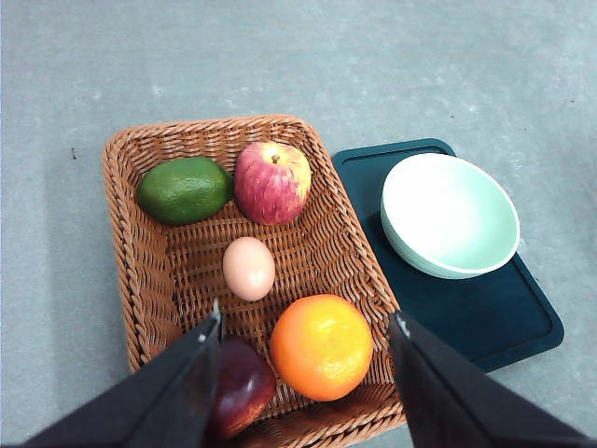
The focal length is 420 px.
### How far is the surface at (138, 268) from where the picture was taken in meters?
0.32 m

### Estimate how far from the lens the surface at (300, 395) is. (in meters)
0.34 m

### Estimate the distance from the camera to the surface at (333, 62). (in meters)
0.59 m

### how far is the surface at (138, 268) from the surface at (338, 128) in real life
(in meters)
0.30 m

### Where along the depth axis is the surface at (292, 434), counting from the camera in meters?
0.28 m

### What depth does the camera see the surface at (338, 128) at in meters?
0.52 m

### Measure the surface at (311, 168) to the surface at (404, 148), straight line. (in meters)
0.16 m

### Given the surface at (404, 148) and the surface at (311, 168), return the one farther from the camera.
The surface at (404, 148)

